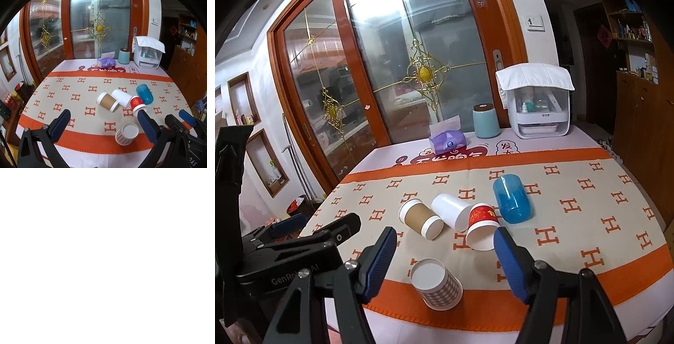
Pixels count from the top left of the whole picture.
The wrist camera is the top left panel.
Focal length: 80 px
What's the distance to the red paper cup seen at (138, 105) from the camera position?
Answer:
29.6 centimetres
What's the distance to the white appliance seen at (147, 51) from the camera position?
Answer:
57.2 centimetres
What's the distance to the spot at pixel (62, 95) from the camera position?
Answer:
40.9 centimetres
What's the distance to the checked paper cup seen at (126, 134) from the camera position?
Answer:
19.4 centimetres
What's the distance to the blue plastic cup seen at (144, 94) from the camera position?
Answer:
35.8 centimetres
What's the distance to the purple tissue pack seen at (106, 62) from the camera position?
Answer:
62.3 centimetres
